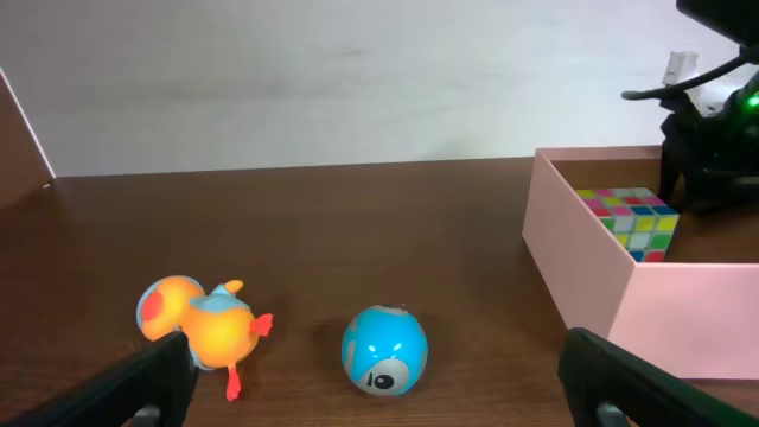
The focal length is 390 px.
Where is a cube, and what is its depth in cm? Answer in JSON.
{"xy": [636, 217], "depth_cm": 34.5}
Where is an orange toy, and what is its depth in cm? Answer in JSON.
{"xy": [215, 319], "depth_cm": 27.3}
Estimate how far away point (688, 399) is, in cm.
6.0
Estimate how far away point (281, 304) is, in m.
0.353
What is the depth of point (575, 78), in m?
0.557
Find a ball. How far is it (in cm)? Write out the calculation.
Location: (383, 338)
Edges: (384, 306), (384, 395)
Span in pixels = 395 - 306 = 89 px
Physical span ≈ 5.6 cm
Depth = focal length · physical span / span in pixels = 390 · 5.6 / 89 = 24.5 cm
